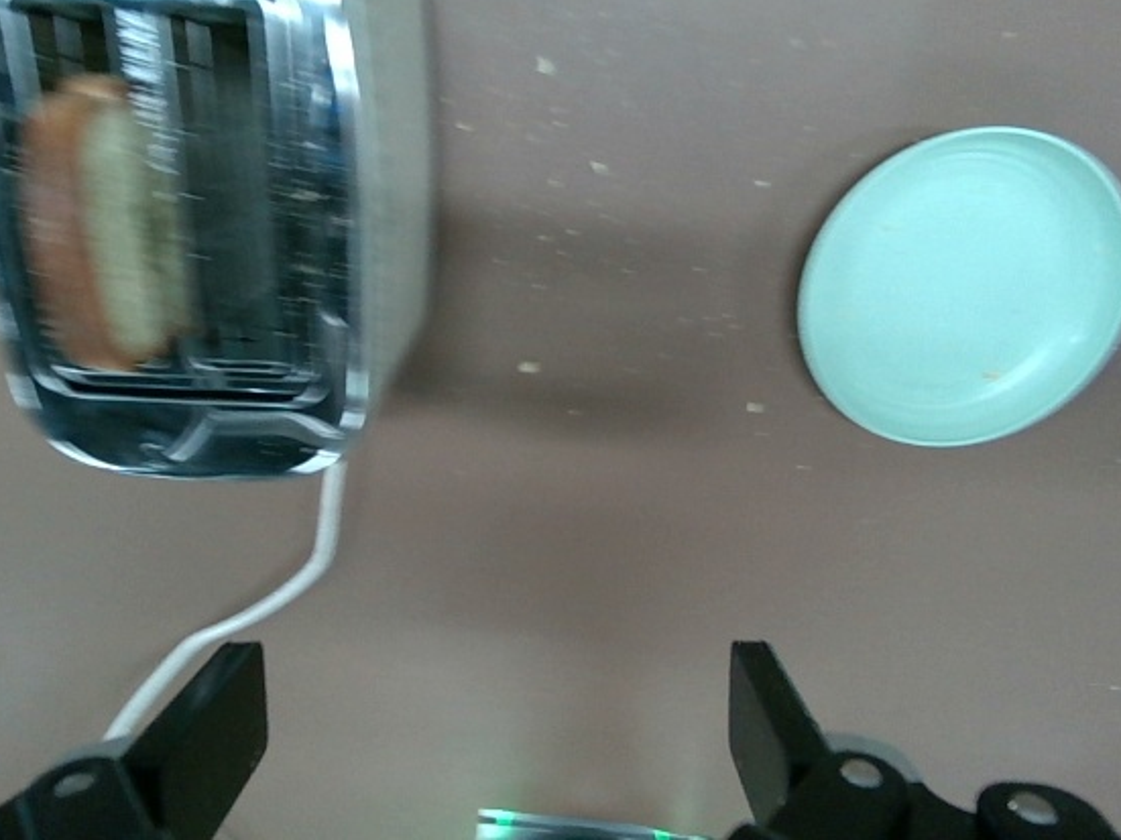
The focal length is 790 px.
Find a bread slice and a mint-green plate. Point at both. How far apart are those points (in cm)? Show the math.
Bread slice: at (102, 220), depth ≈ 27.0 cm
Mint-green plate: at (971, 281), depth ≈ 48.6 cm
Offset in the image plane ≈ 41.6 cm
Depth offset = 48.6 - 27.0 = 21.6 cm
Straight-line distance = √(offset in the image plane² + depth offset²) = √(41.6² + 21.6²) = 46.9 cm
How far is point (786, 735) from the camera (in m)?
0.115
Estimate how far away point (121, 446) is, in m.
0.335
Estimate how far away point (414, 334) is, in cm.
46.9
